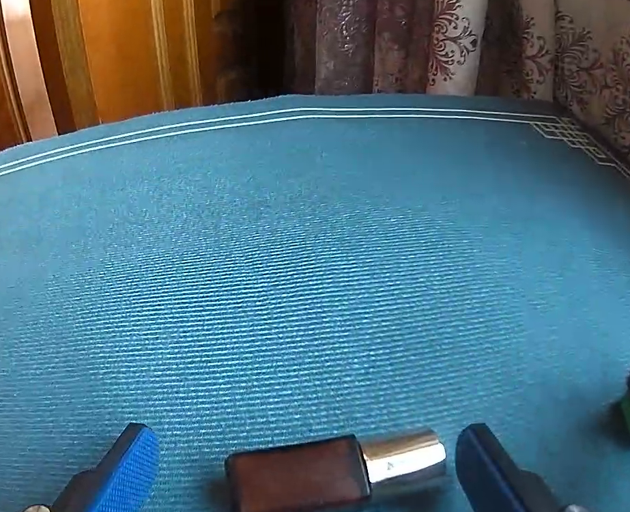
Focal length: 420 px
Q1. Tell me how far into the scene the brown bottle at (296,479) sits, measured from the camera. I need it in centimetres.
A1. 9.5 centimetres

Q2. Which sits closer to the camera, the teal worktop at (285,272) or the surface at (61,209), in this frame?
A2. The teal worktop at (285,272)

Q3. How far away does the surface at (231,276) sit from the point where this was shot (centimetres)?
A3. 17.6 centimetres

